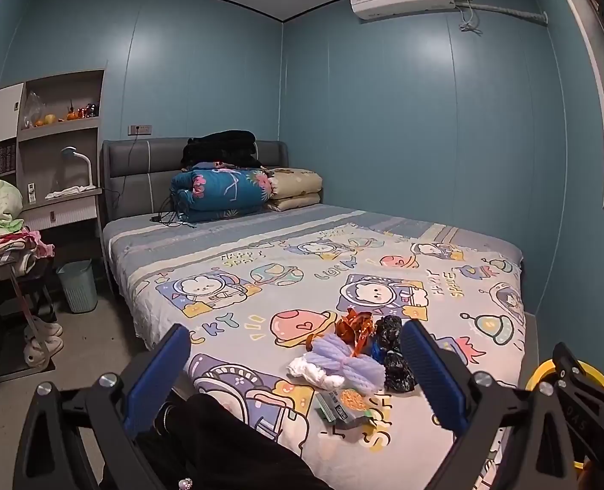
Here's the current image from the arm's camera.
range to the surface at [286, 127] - 265 centimetres
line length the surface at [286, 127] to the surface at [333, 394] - 276 centimetres
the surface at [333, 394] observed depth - 33 centimetres
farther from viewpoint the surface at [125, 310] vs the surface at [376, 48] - the surface at [376, 48]
